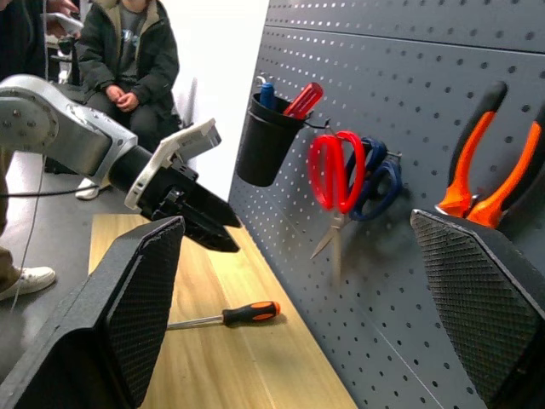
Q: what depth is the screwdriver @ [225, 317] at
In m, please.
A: 0.470 m
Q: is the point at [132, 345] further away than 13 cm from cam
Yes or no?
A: no
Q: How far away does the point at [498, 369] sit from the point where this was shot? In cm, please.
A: 6.7 cm
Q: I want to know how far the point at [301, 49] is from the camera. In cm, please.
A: 54.1 cm
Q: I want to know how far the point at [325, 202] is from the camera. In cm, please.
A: 38.1 cm
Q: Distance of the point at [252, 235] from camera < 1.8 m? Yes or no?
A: yes
